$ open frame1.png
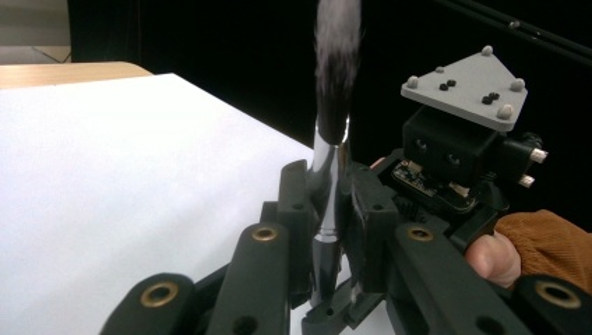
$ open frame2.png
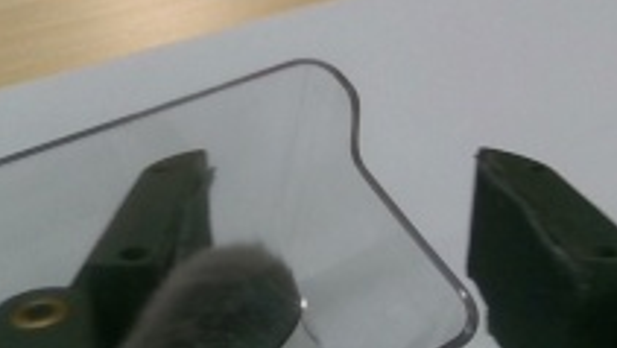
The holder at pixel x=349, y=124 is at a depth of 12.9 cm.
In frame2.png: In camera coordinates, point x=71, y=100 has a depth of 24.7 cm.
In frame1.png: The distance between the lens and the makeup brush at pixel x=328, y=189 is 8.4 cm.
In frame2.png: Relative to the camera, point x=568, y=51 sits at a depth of 30.6 cm.
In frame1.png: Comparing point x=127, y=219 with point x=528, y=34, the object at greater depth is point x=528, y=34.
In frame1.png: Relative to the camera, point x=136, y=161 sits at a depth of 31.3 cm.
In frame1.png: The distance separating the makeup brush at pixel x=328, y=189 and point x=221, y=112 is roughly 43.3 cm.
